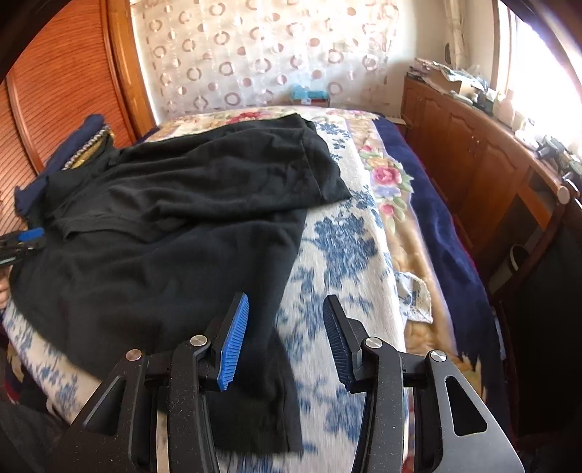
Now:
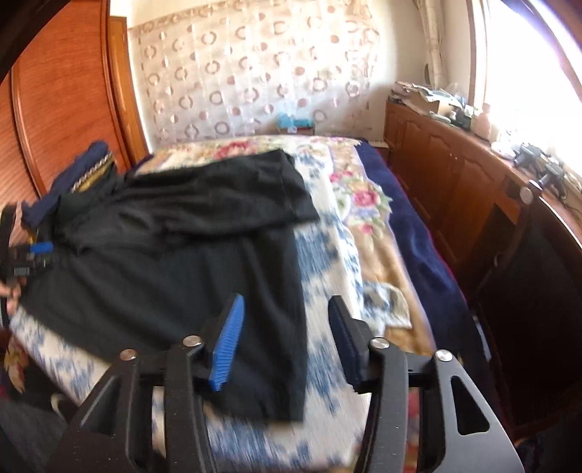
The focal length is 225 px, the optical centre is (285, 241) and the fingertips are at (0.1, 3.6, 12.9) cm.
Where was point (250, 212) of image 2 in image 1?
[263, 188]
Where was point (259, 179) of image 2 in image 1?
[275, 147]
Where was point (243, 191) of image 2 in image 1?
[254, 162]
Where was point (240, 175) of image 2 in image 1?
[251, 142]
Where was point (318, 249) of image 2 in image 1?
[349, 235]
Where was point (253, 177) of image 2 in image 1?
[267, 145]
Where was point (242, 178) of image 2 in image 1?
[253, 145]
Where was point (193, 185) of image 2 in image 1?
[193, 155]
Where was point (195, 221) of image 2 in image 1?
[194, 199]
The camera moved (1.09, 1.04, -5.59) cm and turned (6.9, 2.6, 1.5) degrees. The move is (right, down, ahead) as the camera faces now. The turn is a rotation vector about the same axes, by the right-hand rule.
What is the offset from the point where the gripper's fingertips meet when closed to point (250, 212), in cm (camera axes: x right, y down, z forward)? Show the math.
In image 1: (263, 188)
Lens distortion: small
Without the rotation = (263, 188) rotated by (-6.9, -2.6, -1.5) degrees = (252, 216)
Shift in y = 216 - 212 = 4 px, too small to triangulate
Estimated depth ≈ 25.9 cm
Right of the camera = (x - centre x) · depth / focal length = (250 - 285) · 25.9 / 225 = -4.0 cm
Down from the camera = (y - centre y) · depth / focal length = (212 - 241) · 25.9 / 225 = -3.3 cm
From the fingertips = (right, down, depth) - fingertips = (-4.0, -3.3, 25.9) - (0.1, 3.6, 12.9) = (-4.1, -6.9, 13.0) cm
If I closed now, would that point be between the fingertips? no
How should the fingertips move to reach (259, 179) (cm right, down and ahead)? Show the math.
In image 1: (275, 147)
Lens distortion: small
Without the rotation = (275, 147) rotated by (-6.9, -2.6, -1.5) degrees = (263, 178)
Shift in x = 263 - 259 = 4 px, too small to triangulate
Estimated depth ≈ 29.9 cm
Right of the camera ≈ -3.5 cm
Down from the camera ≈ -8.4 cm
From the fingertips = (right, down, depth) - fingertips = (-3.5, -8.4, 29.9) - (0.1, 3.6, 12.9) = (-3.6, -12.0, 17.0) cm
If I closed now, would that point be between the fingertips? no
